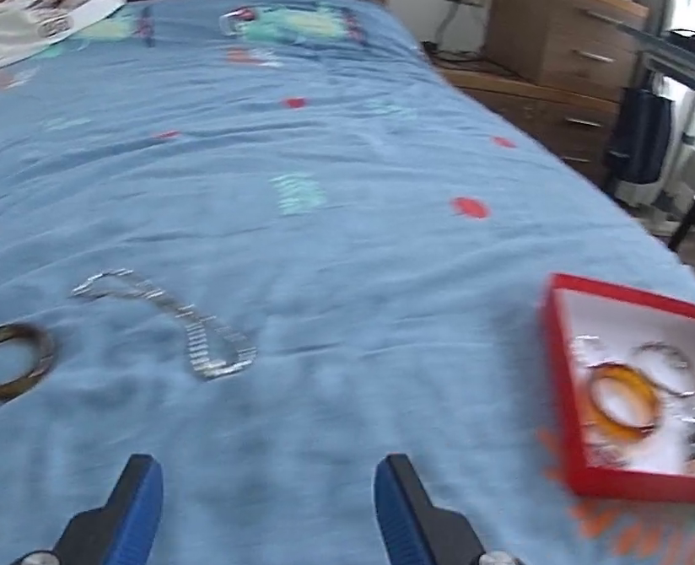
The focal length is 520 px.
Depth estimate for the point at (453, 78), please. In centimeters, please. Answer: 158.5
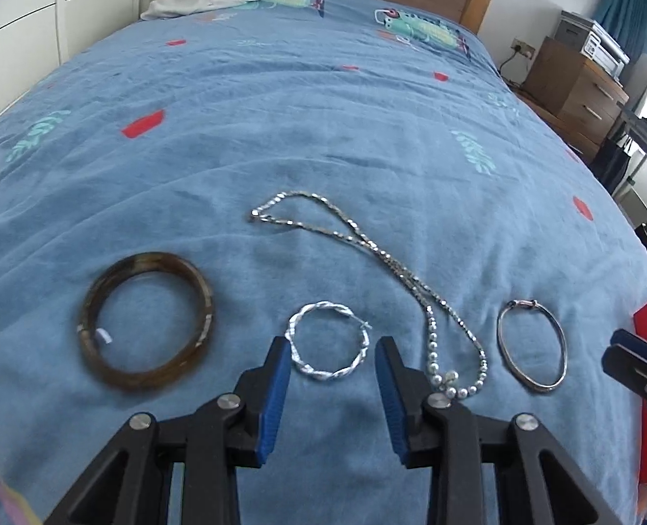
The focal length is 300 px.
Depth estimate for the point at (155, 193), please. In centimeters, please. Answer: 16.6
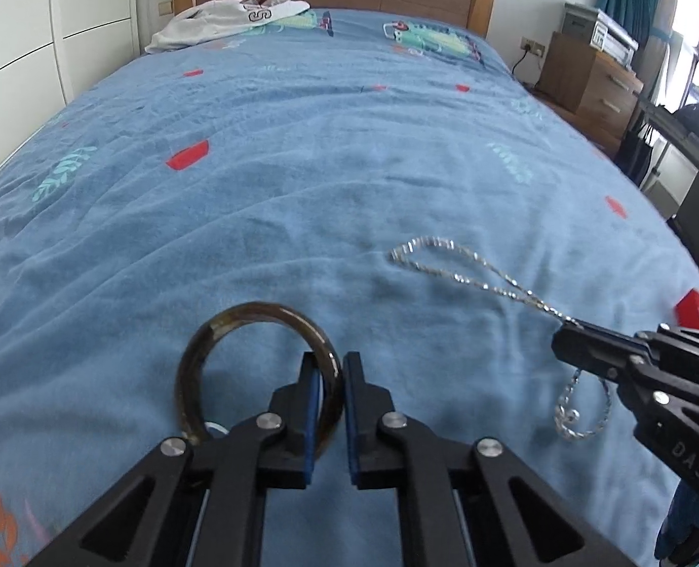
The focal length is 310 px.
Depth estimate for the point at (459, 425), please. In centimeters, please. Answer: 12.9
